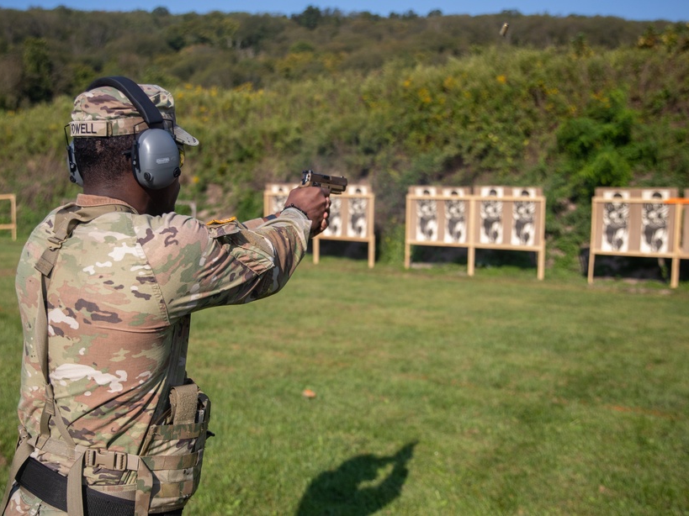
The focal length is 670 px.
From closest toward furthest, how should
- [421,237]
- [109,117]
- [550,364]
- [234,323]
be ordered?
[109,117] → [550,364] → [234,323] → [421,237]

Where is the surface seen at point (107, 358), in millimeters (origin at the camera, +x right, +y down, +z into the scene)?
(-666, 282, 1888)

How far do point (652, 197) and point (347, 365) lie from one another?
8347mm

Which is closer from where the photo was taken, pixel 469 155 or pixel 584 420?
pixel 584 420

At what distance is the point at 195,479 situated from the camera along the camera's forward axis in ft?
6.82

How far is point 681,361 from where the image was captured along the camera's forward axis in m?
6.74

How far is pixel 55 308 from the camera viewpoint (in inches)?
75.0

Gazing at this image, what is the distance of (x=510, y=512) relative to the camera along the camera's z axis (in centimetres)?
378

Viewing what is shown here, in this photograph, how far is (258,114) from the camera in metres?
20.1

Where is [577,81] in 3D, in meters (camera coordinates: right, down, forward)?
(5.13, -3.90, 14.59)

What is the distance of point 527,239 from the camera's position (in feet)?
42.8

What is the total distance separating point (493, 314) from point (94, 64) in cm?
3951

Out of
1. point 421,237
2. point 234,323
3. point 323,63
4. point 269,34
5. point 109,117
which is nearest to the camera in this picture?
point 109,117

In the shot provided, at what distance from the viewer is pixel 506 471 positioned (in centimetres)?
427

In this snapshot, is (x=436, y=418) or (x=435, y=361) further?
(x=435, y=361)

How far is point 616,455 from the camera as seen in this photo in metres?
4.50

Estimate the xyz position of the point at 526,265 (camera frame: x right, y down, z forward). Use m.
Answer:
(3.71, 0.15, 13.56)

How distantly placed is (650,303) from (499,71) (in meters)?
7.37

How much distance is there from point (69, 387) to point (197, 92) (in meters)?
21.2

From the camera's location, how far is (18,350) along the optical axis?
6.70m

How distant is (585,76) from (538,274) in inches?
194

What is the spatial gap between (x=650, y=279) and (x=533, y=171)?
331 cm
